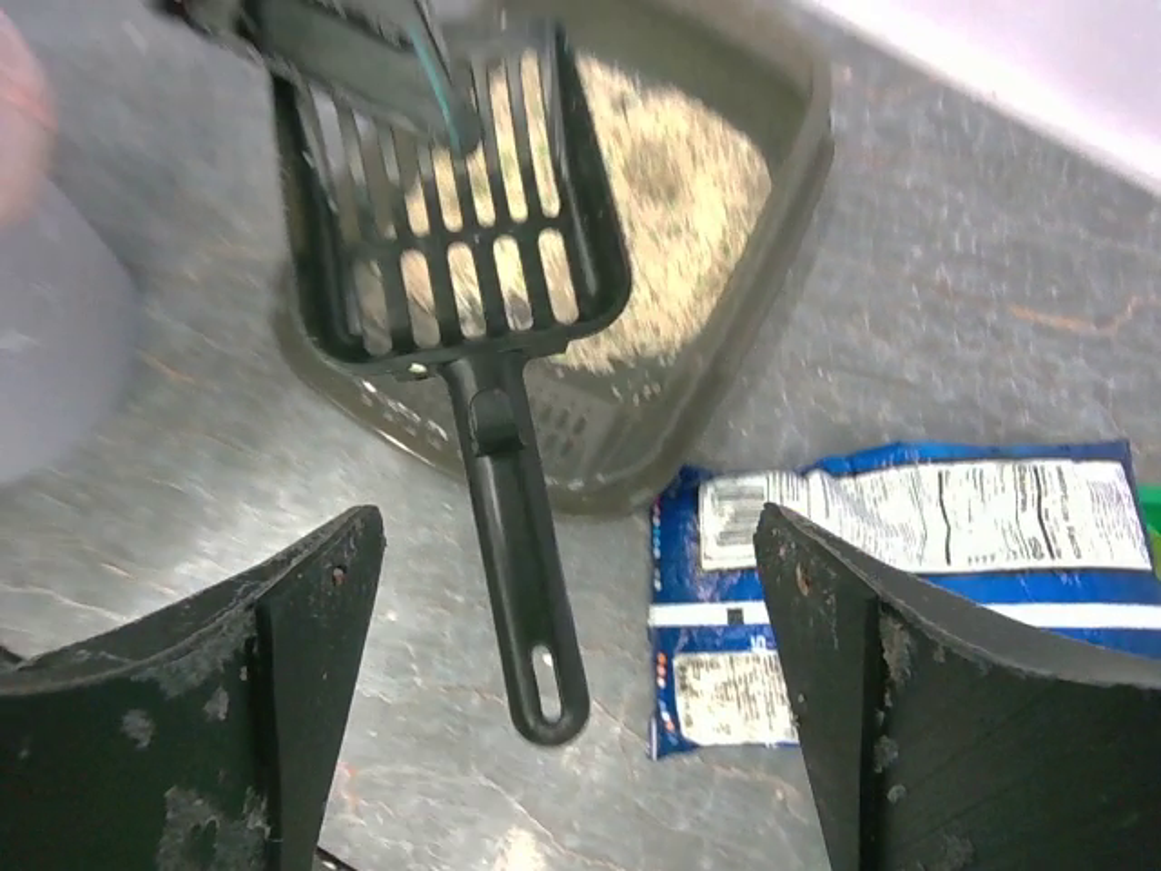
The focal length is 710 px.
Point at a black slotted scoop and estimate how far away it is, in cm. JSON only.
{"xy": [396, 303], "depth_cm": 22.4}
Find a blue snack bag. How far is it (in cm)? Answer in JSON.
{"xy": [1029, 530], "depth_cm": 38.9}
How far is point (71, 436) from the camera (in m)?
0.43
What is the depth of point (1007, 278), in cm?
53.1
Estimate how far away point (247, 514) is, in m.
0.43
